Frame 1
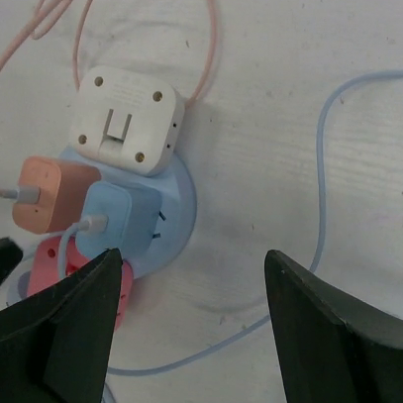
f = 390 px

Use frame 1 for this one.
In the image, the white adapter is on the left.
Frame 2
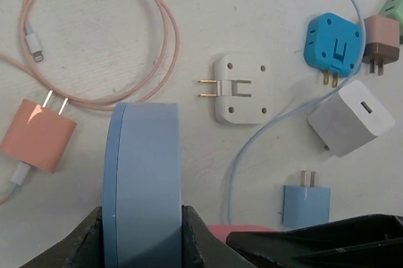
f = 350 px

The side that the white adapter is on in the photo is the right.
